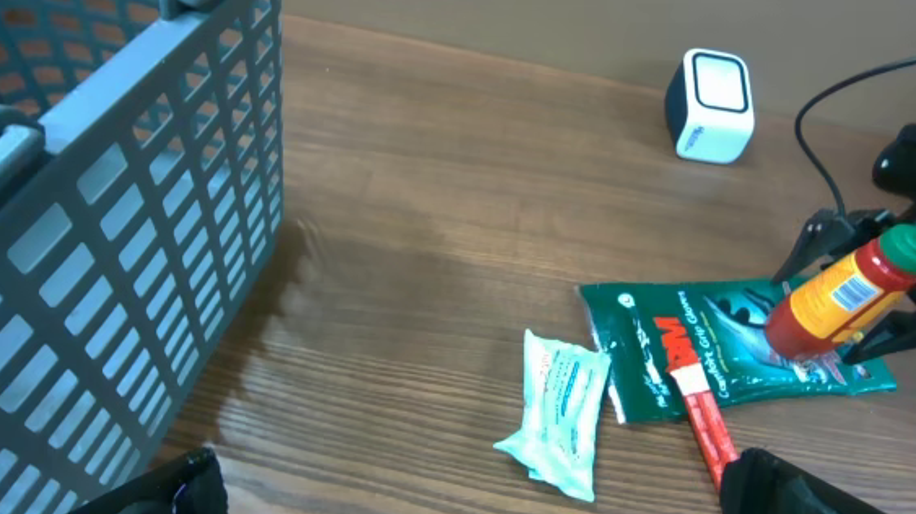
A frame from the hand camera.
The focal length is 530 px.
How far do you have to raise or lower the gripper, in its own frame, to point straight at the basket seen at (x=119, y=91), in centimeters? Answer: Up by 5.3 centimeters
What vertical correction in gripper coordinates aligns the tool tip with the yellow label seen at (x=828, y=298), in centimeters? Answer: Down by 12.5 centimeters
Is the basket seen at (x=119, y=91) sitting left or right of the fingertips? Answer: Left
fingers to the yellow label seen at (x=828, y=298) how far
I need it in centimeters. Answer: 44.5 centimeters
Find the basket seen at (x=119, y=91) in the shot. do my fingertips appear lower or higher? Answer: Lower
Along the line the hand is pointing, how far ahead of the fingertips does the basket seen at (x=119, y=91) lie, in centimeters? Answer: 12.7 centimeters
